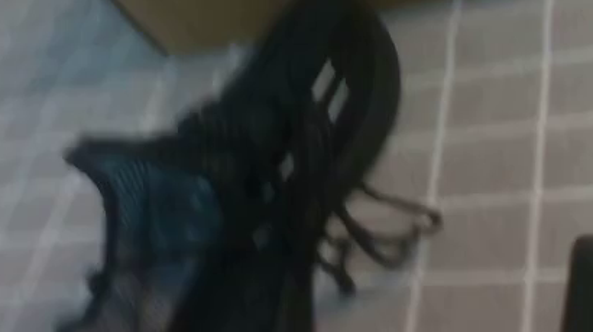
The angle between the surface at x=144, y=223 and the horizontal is 37°.
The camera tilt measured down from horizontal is 44°.
